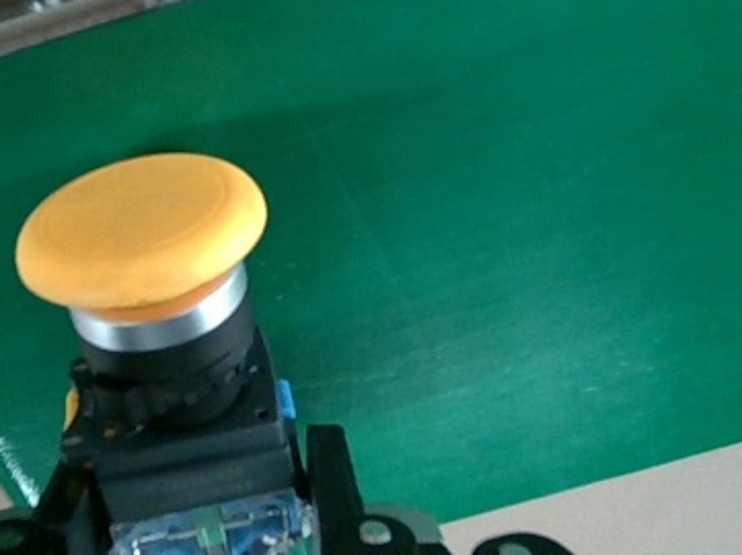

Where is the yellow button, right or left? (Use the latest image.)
Left.
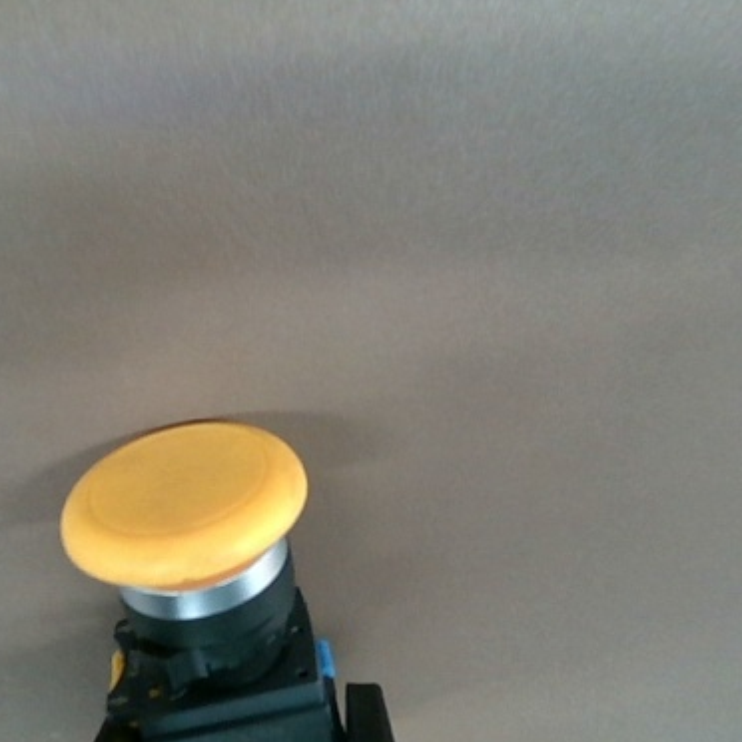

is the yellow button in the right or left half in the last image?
Left.
